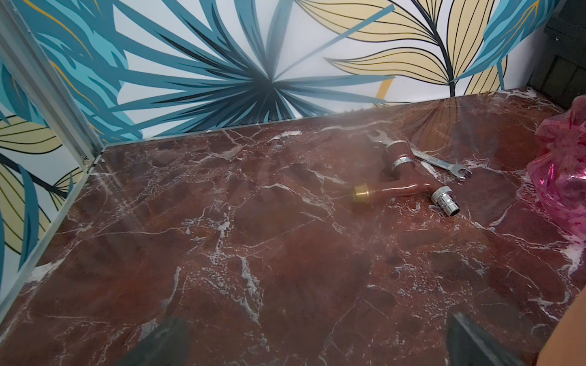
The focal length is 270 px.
Operator: Could you figure out which of the spot at pixel x=565, y=30 and the spot at pixel x=387, y=204 is farther away?
Robot: The spot at pixel x=565, y=30
Operator: Any idea how far the spot at pixel x=303, y=32 is from the spot at pixel x=390, y=128? Answer in inches.
Robot: Around 7.7 in
Operator: Estimate the true distance between the spot at pixel x=584, y=364 and the spot at pixel x=309, y=124. Answer in inches.
Robot: Around 15.4 in
Operator: Give me the range from the camera to the spot at pixel x=303, y=32. Answer in inches.
Robot: Around 16.4 in
Operator: Tell me the distance from the viewpoint to the spot at pixel x=584, y=364. Answer in inches.
Robot: Around 5.0 in
